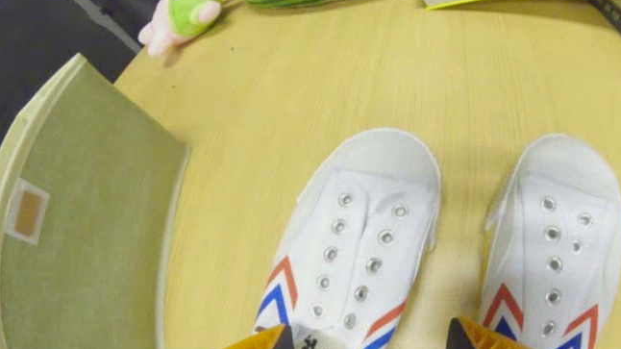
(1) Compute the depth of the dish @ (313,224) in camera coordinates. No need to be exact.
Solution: Not found
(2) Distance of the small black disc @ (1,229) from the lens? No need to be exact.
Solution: Small black disc not found
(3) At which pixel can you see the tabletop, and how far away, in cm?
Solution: (411,87), 24 cm
